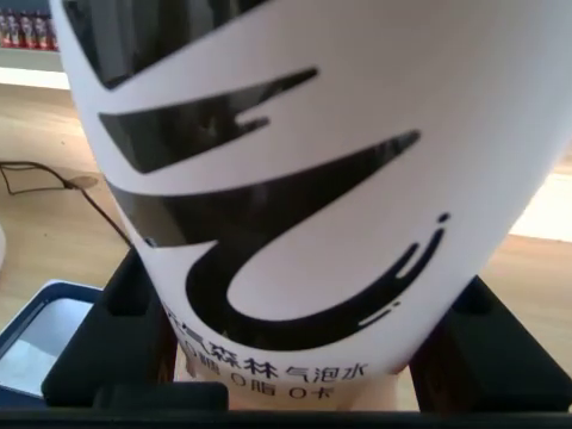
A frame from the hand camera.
[INFO] the bottle @ (308,179) z distance from camera: 0.048 metres.
[INFO] camera depth of pixel (171,291): 0.068 metres.
[INFO] farther from lens, pixel (163,129) or the scanner @ (33,350): The scanner @ (33,350).
[INFO] farthest of pixel (114,304) and pixel (92,107): Pixel (114,304).
[INFO] estimated 3D distance, the scanner @ (33,350) to the bottle @ (308,179): 0.261 metres.
